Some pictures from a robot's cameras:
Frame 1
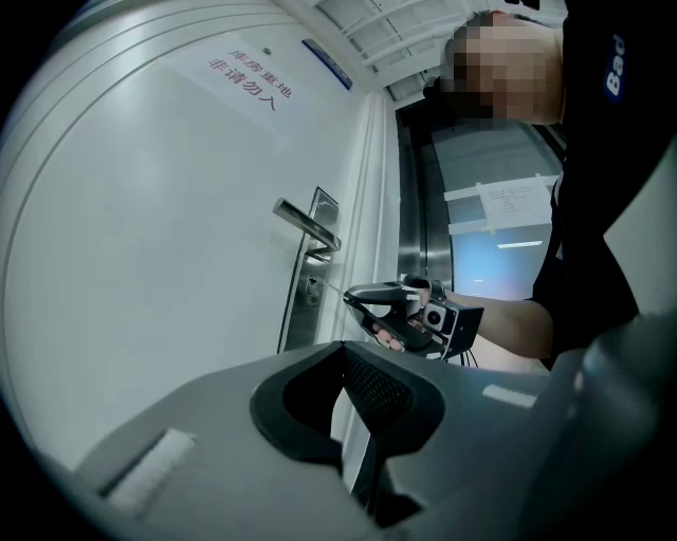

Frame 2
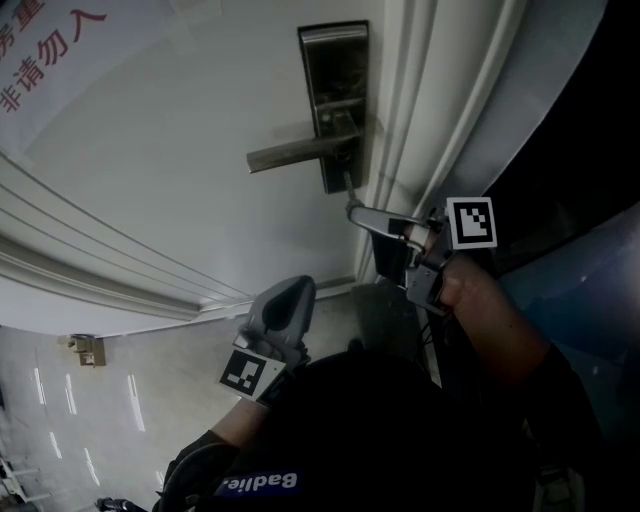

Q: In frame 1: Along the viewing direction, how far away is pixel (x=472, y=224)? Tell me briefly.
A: Measured from the camera, pixel (x=472, y=224) is 549 mm away.
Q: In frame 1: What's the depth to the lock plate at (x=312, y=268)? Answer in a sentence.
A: In camera coordinates, the lock plate at (x=312, y=268) has a depth of 293 mm.
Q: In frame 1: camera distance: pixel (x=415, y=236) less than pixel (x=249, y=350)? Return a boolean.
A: false
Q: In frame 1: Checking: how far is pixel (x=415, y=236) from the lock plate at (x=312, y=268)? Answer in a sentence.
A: The direct distance between pixel (x=415, y=236) and the lock plate at (x=312, y=268) works out to 534 mm.
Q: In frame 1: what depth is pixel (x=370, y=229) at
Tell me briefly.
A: The camera is separated from pixel (x=370, y=229) by 397 mm.
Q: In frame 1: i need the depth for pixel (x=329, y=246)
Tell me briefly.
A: The photo places pixel (x=329, y=246) at a depth of 272 mm.
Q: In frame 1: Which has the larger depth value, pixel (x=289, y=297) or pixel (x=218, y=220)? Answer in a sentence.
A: As for pixel (x=289, y=297) and pixel (x=218, y=220), the farther away is pixel (x=289, y=297).
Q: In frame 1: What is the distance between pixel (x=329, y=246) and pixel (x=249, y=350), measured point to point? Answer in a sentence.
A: The actual distance between pixel (x=329, y=246) and pixel (x=249, y=350) is close to 209 mm.
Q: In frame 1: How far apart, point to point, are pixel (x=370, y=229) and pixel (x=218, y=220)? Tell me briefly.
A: The distance of pixel (x=370, y=229) from pixel (x=218, y=220) is about 327 mm.
